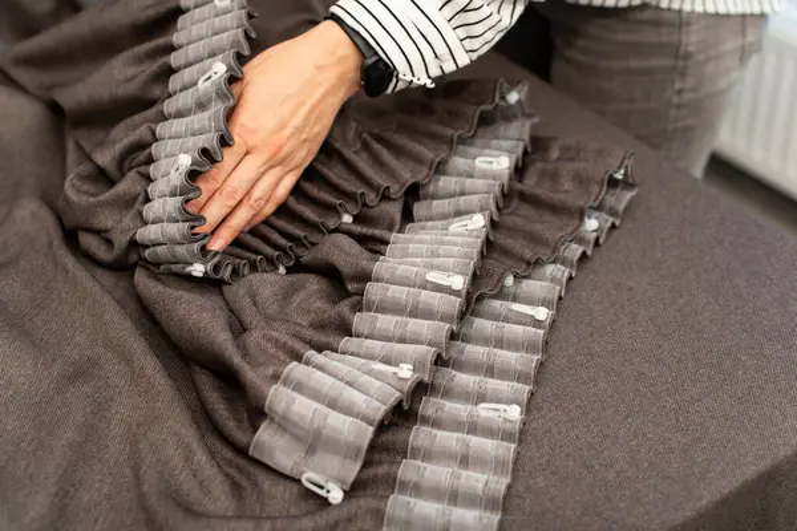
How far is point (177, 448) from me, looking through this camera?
73.4cm
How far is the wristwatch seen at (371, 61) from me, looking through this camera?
85.7cm
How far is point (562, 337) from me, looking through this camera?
79.5cm
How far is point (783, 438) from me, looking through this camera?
74.2cm
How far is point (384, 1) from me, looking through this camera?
85.2cm
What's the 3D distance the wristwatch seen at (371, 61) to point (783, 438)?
34.4cm
